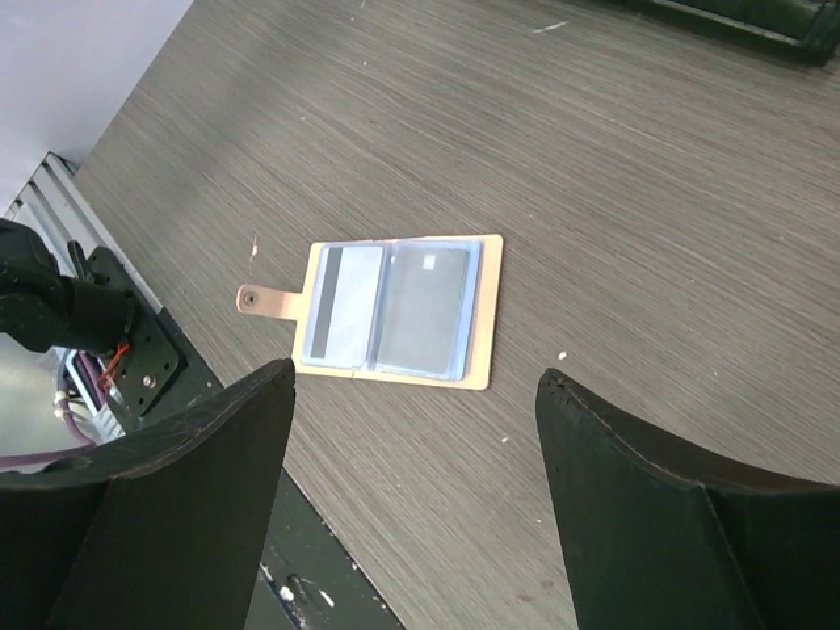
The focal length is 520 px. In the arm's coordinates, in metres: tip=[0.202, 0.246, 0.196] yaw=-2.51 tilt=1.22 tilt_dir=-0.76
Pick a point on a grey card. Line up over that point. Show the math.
Grey card: pixel (424, 313)
Going straight down, the gripper lands at: (549, 428)
Offset right in the picture: about -0.076 m
Offset up in the picture: about 0.077 m
Picture right, in the arm's axes = (cos(yaw), sin(yaw)) = (cos(-2.51), sin(-2.51)) = (-0.807, -0.590)
Picture up, in the arm's axes = (-sin(yaw), cos(yaw)) = (0.590, -0.807)
Move = offset right * picture right + offset up * picture up = -0.076 * (-0.807, -0.590) + 0.077 * (0.590, -0.807) = (0.107, -0.017) m
Goal = tip + move = (0.202, 0.246) + (0.107, -0.017) = (0.309, 0.229) m
Distance to move = sqrt(0.107^2 + (-0.017)^2) = 0.108 m
Lined up already (within 0.02 m)? 0.108 >= 0.02, so no
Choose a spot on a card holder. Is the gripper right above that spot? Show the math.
Card holder: pixel (483, 315)
Going straight down, the gripper lands at: (549, 428)
Offset right in the picture: about -0.036 m
Offset up in the picture: about 0.071 m
Picture right, in the arm's axes = (cos(yaw), sin(yaw)) = (cos(-2.51), sin(-2.51)) = (-0.807, -0.590)
Picture up, in the arm's axes = (-sin(yaw), cos(yaw)) = (0.590, -0.807)
Move = offset right * picture right + offset up * picture up = -0.036 * (-0.807, -0.590) + 0.071 * (0.590, -0.807) = (0.071, -0.036) m
Goal = tip + move = (0.202, 0.246) + (0.071, -0.036) = (0.273, 0.210) m
Distance to move = sqrt(0.071^2 + (-0.036)^2) = 0.080 m
Lined up (within 0.02 m)? 0.080 >= 0.02, so no
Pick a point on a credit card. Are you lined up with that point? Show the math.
Credit card: pixel (344, 305)
Going straight down, the gripper lands at: (549, 428)
Offset right in the picture: about -0.140 m
Offset up in the picture: about 0.091 m
Picture right, in the arm's axes = (cos(yaw), sin(yaw)) = (cos(-2.51), sin(-2.51)) = (-0.807, -0.590)
Picture up, in the arm's axes = (-sin(yaw), cos(yaw)) = (0.590, -0.807)
Move = offset right * picture right + offset up * picture up = -0.140 * (-0.807, -0.590) + 0.091 * (0.590, -0.807) = (0.167, 0.009) m
Goal = tip + move = (0.202, 0.246) + (0.167, 0.009) = (0.369, 0.255) m
Distance to move = sqrt(0.167^2 + 0.009^2) = 0.167 m
Lined up (within 0.02 m)? 0.167 >= 0.02, so no
